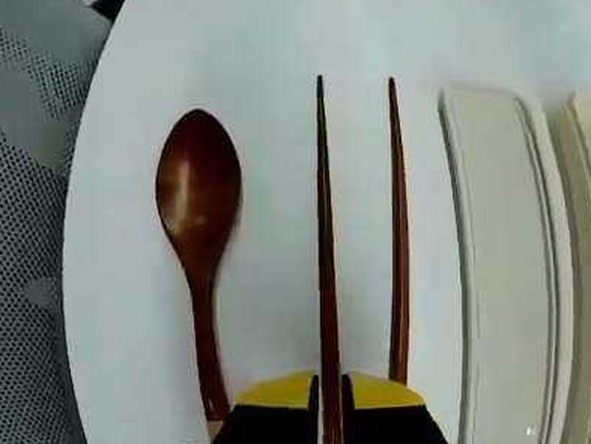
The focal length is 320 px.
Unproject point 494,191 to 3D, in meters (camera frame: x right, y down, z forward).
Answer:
(0.094, -0.015, 0.129)

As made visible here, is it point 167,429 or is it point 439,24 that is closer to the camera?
point 167,429

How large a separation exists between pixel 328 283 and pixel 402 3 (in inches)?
6.98

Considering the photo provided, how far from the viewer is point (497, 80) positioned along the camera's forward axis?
5.68 inches

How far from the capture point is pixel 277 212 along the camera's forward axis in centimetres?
13.5

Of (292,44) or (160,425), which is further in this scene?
(292,44)

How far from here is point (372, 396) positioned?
3.34 inches

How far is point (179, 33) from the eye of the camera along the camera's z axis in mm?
165

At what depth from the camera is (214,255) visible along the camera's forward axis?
0.126 m

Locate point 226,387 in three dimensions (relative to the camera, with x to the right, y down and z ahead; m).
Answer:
(-0.031, 0.070, 0.120)

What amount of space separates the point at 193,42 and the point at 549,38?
0.255m

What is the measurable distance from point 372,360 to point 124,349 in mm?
114

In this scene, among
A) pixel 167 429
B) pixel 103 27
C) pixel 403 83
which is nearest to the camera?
pixel 167 429

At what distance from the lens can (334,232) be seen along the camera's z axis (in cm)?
13.2

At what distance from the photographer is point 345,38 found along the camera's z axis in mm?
154

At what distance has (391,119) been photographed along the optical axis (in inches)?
5.57

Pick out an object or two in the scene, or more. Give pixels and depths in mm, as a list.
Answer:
- tray (503, 273): 121 mm
- brown wooden spoon (202, 212): 124 mm

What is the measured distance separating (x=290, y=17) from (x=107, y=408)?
0.777 ft
